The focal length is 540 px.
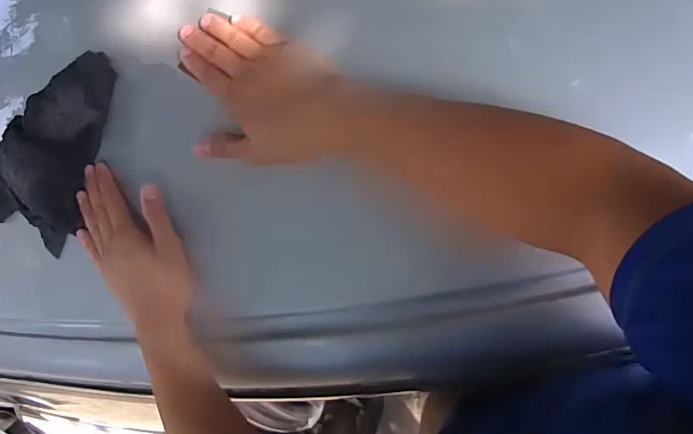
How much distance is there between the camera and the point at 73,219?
537 millimetres

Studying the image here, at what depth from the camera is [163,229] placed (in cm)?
48.2

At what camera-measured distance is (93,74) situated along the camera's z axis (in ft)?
1.75

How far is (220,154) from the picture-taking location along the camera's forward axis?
1.524 ft

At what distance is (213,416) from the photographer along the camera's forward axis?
45.1 cm

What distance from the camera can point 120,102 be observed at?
52.6 cm

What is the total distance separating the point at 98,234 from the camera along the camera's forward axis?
1.667 ft

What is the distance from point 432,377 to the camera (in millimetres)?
502
